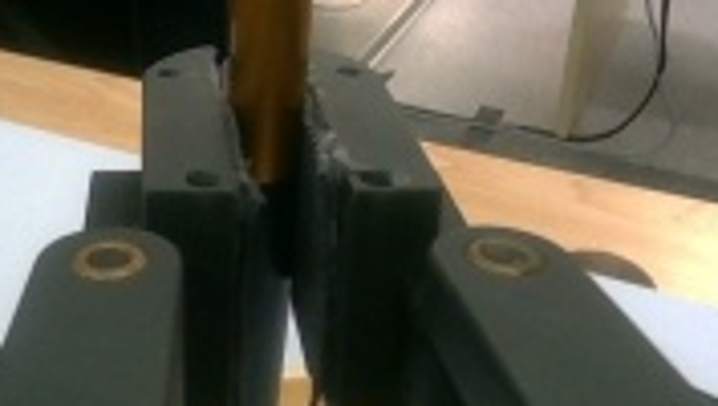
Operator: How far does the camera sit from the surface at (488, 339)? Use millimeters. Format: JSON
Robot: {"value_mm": 68}
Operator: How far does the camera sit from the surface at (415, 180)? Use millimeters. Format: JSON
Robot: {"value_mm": 84}
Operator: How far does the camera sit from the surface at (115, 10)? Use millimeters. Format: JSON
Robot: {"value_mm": 1491}
